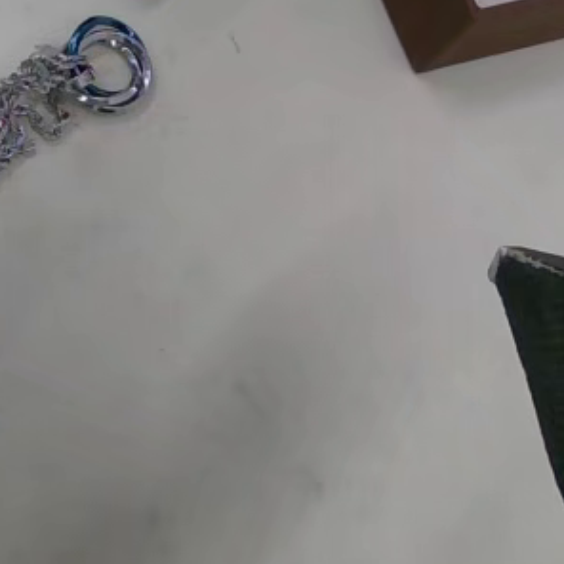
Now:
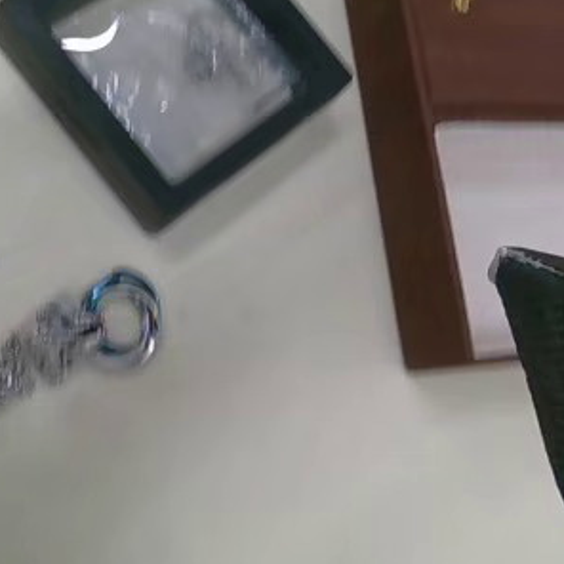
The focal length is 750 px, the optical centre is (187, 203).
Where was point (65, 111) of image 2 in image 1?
out of view
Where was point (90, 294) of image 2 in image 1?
[70, 43]
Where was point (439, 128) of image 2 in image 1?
out of view
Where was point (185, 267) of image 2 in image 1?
[163, 9]
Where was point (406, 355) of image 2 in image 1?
[410, 57]
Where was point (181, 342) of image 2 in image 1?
[174, 82]
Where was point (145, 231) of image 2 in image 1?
out of view
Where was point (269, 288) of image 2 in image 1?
[254, 16]
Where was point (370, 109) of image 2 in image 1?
out of view
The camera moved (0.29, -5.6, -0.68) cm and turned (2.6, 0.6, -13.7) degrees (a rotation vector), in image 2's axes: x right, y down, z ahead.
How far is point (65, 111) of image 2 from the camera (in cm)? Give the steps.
Match in image 1: out of view, so can't triangulate
Depth by eye ≈ 18.6 cm
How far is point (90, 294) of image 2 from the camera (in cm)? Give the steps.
Match in image 1: (70, 43)
Lens distortion: small
Corrected for the turn = (70, 43) rotated by (-2.6, -0.6, 13.7) degrees = (100, 54)
Shift in y = 54 - 294 = -240 px
Pixels from centre = 54 - 203 = -149 px
Depth = (focal length × move down - pixels from centre × move ahead) / shift = (750 × (-5.6) - (-149) × (-0.68)) / (-240) = (-4200 - 101.32) / (-240) = -4301.32 / (-240) = 17.9 cm
